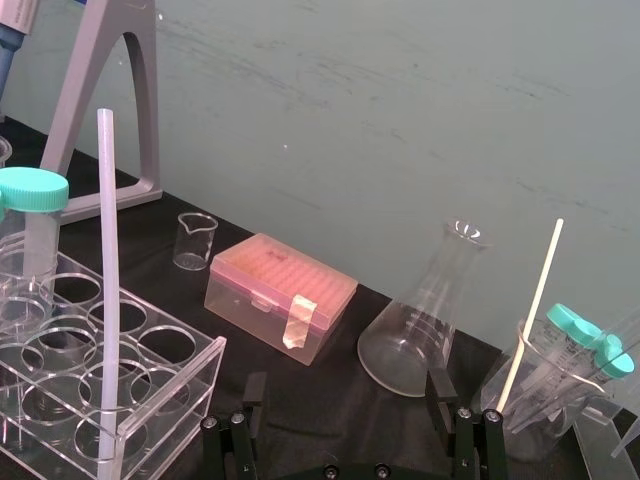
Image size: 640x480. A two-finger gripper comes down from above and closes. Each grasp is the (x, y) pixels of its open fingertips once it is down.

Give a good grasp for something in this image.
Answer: [[163, 241], [222, 251]]

